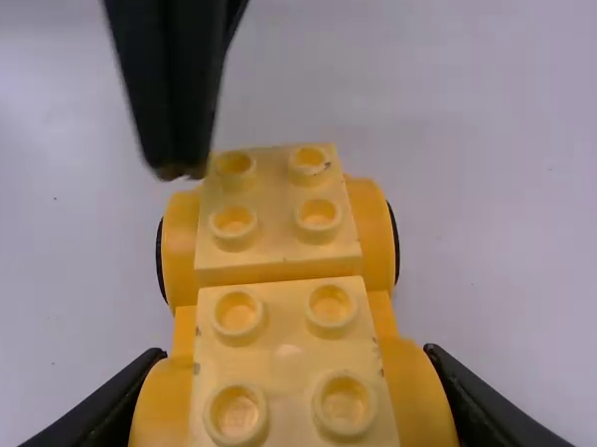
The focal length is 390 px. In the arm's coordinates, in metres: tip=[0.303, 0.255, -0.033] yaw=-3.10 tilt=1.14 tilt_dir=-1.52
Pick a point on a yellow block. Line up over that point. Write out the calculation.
Yellow block: at (278, 222)
Where the gripper would land: (292, 368)
Error right in the image: about -0.001 m
Error up in the image: about 0.017 m
Image right, in the arm's axes = (cos(yaw), sin(yaw)) = (cos(-3.10), sin(-3.10)) = (-0.999, -0.042)
Image up, in the arm's axes = (-sin(yaw), cos(yaw)) = (0.042, -0.999)
Move = error right * image right + error up * image up = -0.001 * (-0.999, -0.042) + 0.017 * (0.042, -0.999) = (0.002, -0.017) m
Goal = tip + move = (0.303, 0.255) + (0.002, -0.017) = (0.305, 0.238) m
Distance to move = sqrt(0.002^2 + (-0.017)^2) = 0.017 m
Lined up before the move (within 0.02 m)? 0.017 < 0.02, so yes
